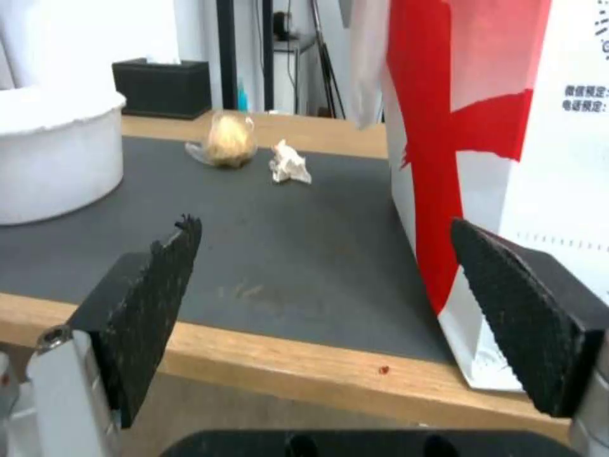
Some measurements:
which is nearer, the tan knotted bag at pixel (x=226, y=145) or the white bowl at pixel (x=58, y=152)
the white bowl
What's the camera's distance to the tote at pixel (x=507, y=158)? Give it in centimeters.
18.2 cm
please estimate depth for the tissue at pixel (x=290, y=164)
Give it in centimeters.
50.3 cm
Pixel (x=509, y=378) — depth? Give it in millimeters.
230 mm
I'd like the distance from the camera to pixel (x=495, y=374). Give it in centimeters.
23.0 cm
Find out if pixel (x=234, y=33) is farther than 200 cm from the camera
nope
